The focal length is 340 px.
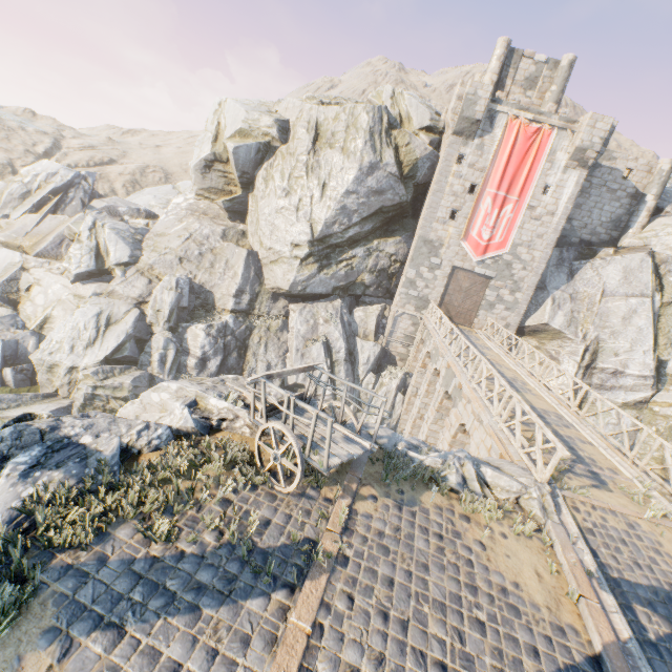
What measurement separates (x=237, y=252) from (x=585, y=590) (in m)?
25.9

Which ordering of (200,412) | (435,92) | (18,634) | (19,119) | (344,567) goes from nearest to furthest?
(18,634), (344,567), (200,412), (19,119), (435,92)

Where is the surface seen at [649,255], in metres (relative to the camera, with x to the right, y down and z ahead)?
(21.31, -5.46, 22.84)

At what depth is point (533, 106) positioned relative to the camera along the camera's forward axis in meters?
25.2

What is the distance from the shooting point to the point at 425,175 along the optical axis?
2419cm

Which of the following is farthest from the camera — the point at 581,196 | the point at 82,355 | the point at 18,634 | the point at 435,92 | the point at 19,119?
the point at 435,92

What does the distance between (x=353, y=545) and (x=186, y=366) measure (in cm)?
1996

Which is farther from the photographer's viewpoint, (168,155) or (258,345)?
(168,155)

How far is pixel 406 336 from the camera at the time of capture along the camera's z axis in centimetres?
2588

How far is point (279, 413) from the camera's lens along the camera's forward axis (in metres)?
6.82

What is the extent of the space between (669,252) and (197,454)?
31.7 metres

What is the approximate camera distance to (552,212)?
2242 centimetres

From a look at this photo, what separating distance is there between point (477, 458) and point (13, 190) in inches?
1476

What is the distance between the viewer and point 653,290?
2250cm

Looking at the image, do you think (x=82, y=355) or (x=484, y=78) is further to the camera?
(x=484, y=78)

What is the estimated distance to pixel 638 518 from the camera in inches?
312

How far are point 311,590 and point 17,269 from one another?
29.9 m

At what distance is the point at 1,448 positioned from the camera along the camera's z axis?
16.1ft

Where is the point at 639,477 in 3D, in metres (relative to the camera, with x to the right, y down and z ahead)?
(8.38, 3.89, 9.26)

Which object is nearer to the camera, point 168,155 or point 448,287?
point 448,287

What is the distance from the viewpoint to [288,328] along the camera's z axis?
25672mm

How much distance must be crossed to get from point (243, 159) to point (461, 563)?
92.9ft

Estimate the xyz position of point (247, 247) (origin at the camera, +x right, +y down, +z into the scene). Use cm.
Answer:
(-718, -718, 2719)
